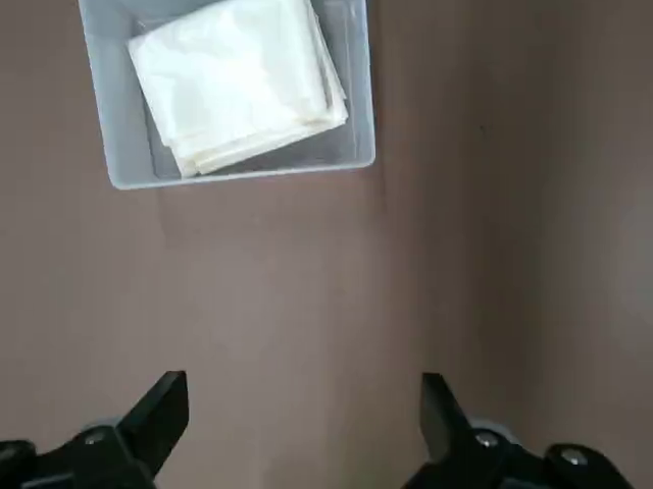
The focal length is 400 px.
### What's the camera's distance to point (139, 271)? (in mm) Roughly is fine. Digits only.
593

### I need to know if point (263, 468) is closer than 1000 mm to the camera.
yes

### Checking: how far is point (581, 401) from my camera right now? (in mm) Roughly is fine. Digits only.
619

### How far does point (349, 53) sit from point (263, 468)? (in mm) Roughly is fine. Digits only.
653

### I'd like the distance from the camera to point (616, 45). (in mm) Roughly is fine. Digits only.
538

